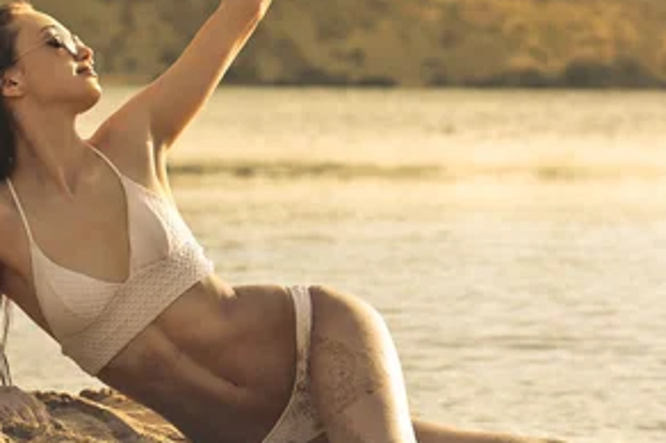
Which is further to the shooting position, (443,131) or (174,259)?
(443,131)

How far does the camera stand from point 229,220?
80.9ft

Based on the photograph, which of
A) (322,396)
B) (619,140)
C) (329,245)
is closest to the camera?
(322,396)

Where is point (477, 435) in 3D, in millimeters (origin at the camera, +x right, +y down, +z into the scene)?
(431, 634, 6013)

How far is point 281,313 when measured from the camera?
585 cm

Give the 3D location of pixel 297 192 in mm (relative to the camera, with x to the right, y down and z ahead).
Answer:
(-546, -441, 31135)

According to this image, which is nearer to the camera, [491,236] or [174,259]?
[174,259]

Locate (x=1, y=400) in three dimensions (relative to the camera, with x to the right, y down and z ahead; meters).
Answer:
(-1.06, 0.57, 6.50)

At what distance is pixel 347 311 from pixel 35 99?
1.14m

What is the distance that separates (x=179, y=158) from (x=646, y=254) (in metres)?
25.2

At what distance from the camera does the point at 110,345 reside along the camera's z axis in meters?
5.90

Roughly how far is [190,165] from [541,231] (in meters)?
18.4

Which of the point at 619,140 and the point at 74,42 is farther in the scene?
the point at 619,140

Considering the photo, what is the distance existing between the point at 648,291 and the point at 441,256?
10.8 feet

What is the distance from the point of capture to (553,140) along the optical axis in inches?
2587

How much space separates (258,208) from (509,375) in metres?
15.5

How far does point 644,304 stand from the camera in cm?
1594

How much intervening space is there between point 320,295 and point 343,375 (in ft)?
0.81

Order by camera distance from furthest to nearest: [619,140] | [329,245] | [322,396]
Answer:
[619,140], [329,245], [322,396]

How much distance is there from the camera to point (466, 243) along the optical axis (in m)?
21.8

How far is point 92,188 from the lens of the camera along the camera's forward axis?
5963 millimetres

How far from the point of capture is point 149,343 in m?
5.88

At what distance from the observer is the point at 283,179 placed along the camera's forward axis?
35.7m
